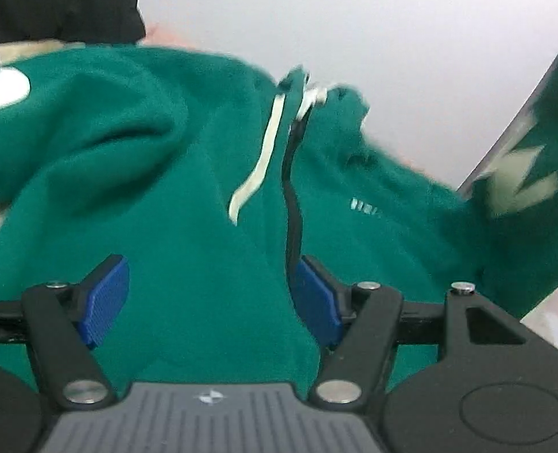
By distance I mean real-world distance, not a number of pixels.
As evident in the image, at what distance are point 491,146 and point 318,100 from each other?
160.1cm

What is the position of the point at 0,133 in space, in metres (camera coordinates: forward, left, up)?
(0.245, 0.189, 0.060)

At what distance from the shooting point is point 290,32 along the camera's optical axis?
1.567 metres

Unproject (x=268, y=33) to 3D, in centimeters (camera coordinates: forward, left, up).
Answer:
(157.0, 2.4, 75.4)

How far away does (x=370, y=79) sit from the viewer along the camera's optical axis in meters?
1.695

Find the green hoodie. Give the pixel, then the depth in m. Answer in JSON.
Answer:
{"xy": [123, 160], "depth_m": 0.318}

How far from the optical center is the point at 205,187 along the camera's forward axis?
0.375 metres

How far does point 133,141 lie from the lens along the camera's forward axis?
1.087 feet

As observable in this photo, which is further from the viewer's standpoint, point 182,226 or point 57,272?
point 182,226

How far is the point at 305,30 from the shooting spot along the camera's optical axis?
156.5 centimetres

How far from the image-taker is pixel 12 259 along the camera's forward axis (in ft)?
0.697

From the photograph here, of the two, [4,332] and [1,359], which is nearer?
[4,332]

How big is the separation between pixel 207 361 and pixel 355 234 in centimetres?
25.5

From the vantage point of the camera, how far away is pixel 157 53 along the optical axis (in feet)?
1.628

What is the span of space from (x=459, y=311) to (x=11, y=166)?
280mm

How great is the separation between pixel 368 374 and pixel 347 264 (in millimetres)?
370

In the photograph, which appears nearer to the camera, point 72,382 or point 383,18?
point 72,382

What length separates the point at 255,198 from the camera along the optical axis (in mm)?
430
